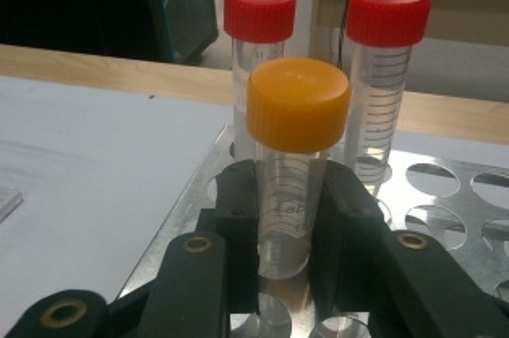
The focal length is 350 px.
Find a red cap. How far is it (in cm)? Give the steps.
Location: (258, 20)
Edges: (224, 21), (292, 21)
Size in the image = 292 - 224 = 68 px
Actual size ~ 2.0 cm
Distance from the camera = focal length * actual size / size in the image = 350 * 2.0 / 68 = 10.3 cm
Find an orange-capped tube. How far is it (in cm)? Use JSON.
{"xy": [299, 88], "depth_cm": 6.0}
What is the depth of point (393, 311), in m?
0.07
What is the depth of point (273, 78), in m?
0.06
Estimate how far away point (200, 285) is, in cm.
6.0
